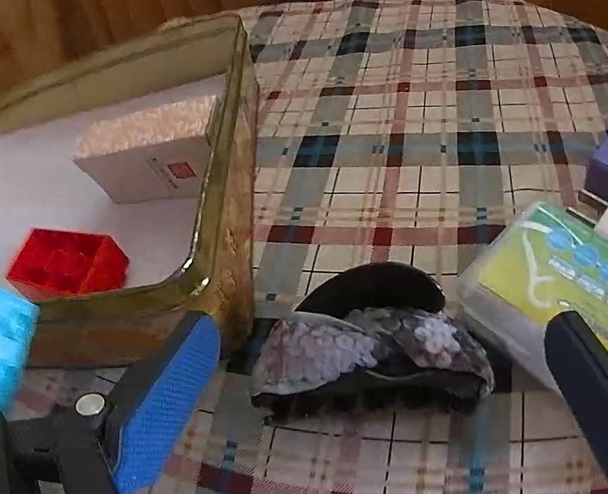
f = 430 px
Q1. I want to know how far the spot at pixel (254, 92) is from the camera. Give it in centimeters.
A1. 24.6 cm.

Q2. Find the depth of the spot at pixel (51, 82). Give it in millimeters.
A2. Approximately 270 mm.

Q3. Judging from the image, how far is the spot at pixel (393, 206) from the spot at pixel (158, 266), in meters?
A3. Straight line: 0.110 m.

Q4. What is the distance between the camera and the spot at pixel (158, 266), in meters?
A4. Depth: 0.187 m.

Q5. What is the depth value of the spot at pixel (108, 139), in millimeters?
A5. Roughly 184 mm from the viewpoint.

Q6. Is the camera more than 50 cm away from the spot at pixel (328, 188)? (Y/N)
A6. N

